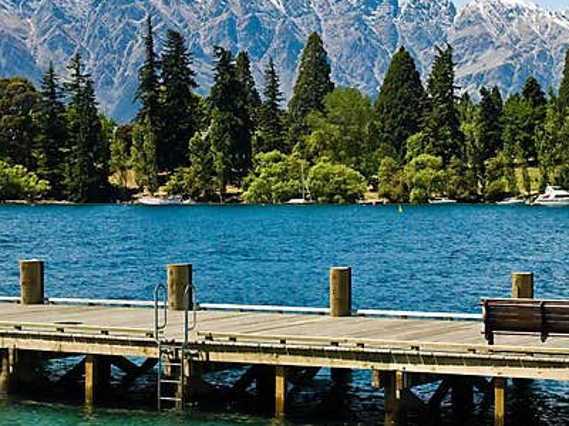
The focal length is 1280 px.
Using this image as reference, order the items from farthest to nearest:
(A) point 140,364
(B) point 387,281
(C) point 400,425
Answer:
(B) point 387,281
(A) point 140,364
(C) point 400,425

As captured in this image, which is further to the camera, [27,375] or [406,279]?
[406,279]

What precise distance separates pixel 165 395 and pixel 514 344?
29.4 feet

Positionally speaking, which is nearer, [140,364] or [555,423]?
[555,423]

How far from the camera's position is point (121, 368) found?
31744mm

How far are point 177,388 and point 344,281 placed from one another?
5802 millimetres

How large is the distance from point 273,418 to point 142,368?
5003 millimetres

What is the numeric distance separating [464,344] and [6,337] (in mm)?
11281

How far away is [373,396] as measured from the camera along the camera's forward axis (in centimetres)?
3095

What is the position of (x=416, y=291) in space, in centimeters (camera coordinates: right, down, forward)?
(664, 399, 6413)

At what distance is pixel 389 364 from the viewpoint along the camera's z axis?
25978mm

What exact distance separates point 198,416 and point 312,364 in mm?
3191

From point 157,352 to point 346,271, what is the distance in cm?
623

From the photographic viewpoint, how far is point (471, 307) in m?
55.5

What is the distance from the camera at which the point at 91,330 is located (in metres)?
30.0

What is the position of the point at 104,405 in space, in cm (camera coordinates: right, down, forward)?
(-417, 448, 2992)

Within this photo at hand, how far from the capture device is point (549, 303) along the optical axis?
26236 mm

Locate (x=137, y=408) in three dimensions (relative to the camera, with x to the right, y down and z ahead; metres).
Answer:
(-3.35, 4.47, 29.35)

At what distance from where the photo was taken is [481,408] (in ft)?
95.4

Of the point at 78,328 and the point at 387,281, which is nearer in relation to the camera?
the point at 78,328

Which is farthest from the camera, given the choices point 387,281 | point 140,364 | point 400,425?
point 387,281

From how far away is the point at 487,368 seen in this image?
24880 mm

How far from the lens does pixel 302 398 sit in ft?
101
